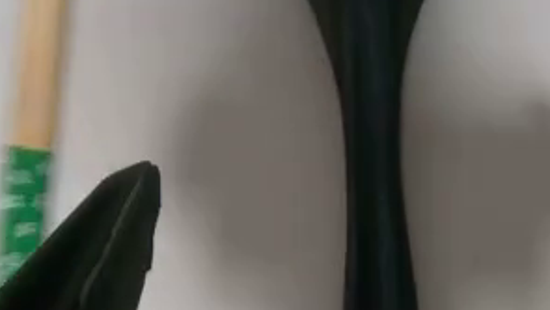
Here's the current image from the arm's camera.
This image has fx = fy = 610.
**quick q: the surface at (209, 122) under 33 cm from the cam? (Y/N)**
Y

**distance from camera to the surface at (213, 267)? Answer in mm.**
196 mm.

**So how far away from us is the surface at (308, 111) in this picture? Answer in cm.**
Somewhere near 19.9 cm.

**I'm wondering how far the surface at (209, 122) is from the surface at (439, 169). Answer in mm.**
About 76 mm, straight-line.

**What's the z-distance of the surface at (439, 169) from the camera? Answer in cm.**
About 18.7 cm.

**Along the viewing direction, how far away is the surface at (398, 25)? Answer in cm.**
18.1 cm.

